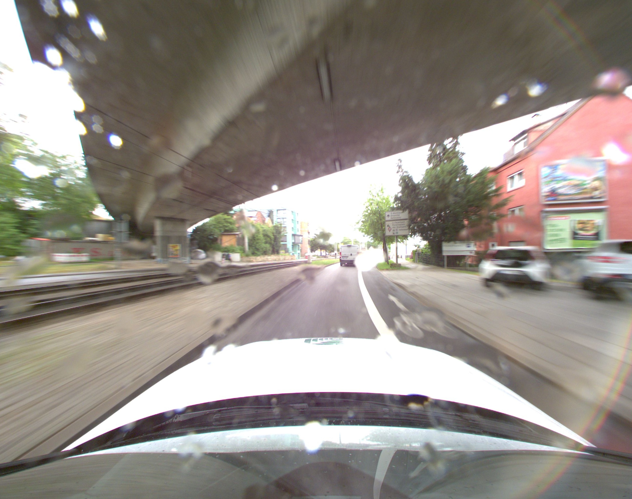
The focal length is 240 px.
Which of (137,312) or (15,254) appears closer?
(137,312)

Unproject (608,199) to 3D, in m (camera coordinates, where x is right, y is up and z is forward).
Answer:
(19.78, 3.31, 16.23)

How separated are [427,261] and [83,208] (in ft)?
165

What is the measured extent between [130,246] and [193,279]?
3559cm

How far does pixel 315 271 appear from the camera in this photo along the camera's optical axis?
17.1 metres

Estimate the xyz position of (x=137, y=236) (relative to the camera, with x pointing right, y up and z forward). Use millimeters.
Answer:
(-42766, 2559, 55411)

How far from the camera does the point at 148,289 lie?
32.5ft

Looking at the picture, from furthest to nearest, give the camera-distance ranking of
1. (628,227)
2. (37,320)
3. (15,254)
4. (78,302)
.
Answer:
(15,254)
(628,227)
(78,302)
(37,320)

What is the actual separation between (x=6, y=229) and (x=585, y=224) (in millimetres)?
62594

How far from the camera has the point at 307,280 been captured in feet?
39.3

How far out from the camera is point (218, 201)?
22.3 m

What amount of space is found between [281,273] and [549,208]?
19.2 meters

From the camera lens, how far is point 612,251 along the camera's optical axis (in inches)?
231

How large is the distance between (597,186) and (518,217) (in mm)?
5578

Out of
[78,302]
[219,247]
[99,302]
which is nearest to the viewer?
[99,302]

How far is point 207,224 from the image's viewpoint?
58.9 metres

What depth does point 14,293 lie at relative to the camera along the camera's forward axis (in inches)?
355

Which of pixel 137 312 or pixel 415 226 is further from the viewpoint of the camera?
pixel 415 226

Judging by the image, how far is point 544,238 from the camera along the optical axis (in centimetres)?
1676

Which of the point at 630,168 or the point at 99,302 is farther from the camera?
the point at 630,168

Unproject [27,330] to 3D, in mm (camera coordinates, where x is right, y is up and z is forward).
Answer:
(-5632, -1564, 4550)

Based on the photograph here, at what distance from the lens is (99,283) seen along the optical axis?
468 inches

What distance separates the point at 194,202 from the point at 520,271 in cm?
2455
